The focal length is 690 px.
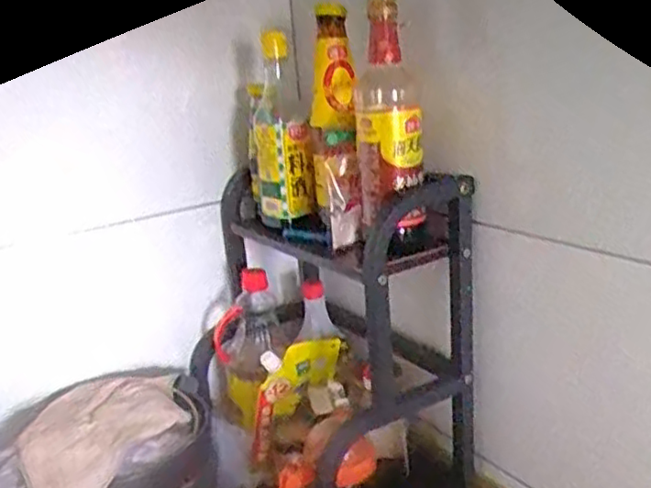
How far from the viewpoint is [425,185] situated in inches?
29.57

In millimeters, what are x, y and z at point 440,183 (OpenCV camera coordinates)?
(126, -67, 756)

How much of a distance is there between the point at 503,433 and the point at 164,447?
39.8cm

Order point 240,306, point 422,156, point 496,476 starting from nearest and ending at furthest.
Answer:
point 422,156
point 496,476
point 240,306

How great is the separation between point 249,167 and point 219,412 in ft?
1.161

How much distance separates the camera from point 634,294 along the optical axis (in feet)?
2.590

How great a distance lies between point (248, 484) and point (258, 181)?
1.290ft

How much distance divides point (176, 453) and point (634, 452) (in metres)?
0.526

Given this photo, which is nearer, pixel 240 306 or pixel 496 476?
pixel 496 476

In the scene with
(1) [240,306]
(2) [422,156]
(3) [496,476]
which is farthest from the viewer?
(1) [240,306]

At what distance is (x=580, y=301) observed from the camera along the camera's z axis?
2.625 feet

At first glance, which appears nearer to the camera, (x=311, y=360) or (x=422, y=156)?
(x=422, y=156)

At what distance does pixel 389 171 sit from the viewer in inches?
28.38

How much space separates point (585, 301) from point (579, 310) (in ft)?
0.040

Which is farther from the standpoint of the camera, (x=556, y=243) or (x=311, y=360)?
(x=311, y=360)

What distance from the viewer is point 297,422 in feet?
2.900

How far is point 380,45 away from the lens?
714mm

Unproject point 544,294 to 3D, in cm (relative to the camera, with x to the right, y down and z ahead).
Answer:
(25.1, 5.9, 79.7)

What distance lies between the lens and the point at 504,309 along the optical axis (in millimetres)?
801

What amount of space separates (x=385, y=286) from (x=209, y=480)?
12.89 inches

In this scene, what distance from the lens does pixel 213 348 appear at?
0.960m

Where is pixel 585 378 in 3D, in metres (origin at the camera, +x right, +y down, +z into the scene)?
(0.307, 0.158, 0.817)

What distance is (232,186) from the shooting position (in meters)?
0.940
